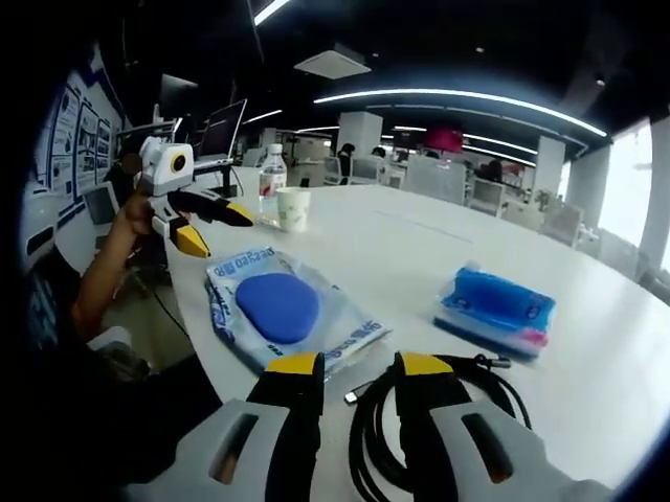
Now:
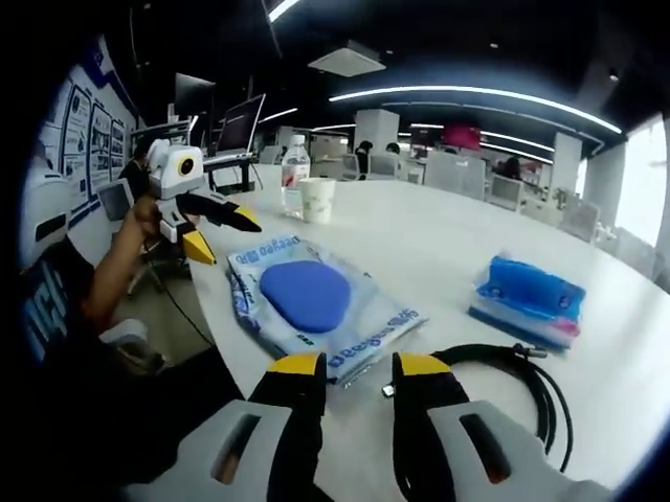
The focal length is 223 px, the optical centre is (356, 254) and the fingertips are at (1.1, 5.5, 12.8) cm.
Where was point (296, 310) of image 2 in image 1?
[268, 321]
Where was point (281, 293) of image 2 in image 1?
[254, 305]
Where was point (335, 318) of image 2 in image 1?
[303, 329]
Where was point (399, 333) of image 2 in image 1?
[360, 344]
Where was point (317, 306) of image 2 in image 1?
[287, 318]
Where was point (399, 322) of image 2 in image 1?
[361, 334]
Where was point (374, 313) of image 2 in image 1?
[340, 325]
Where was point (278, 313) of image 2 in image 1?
[252, 324]
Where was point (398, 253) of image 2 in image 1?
[369, 264]
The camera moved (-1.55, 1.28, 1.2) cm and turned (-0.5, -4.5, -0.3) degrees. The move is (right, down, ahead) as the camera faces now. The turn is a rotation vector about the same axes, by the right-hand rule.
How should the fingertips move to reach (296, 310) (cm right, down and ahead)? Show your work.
Match in image 1: (268, 321)
Lens distortion: small
With the camera's turn undone = (268, 321) rotated by (0.5, 4.5, 0.3) degrees = (288, 317)
Disparity in x = 288 - 296 = -8 px, too small to triangulate
Depth ≈ 18.3 cm
Right of the camera ≈ -5.2 cm
Down from the camera ≈ 4.8 cm
From the fingertips = (right, down, depth) - fingertips = (-5.2, 4.8, 18.3) - (1.1, 5.5, 12.8) = (-6.3, -0.7, 5.5) cm
Would closing now pinch that exact spot? no
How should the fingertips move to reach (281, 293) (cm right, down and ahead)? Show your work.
Match in image 1: (254, 305)
Lens distortion: small
With the camera's turn undone = (254, 305) rotated by (0.5, 4.5, 0.3) degrees = (274, 301)
Disparity in y = 301 - 293 = 8 px, too small to triangulate
Depth ≈ 20.1 cm
Right of the camera ≈ -7.2 cm
Down from the camera ≈ 3.7 cm
From the fingertips = (right, down, depth) - fingertips = (-7.2, 3.7, 20.1) - (1.1, 5.5, 12.8) = (-8.3, -1.8, 7.3) cm
Would closing now pinch that exact spot? no
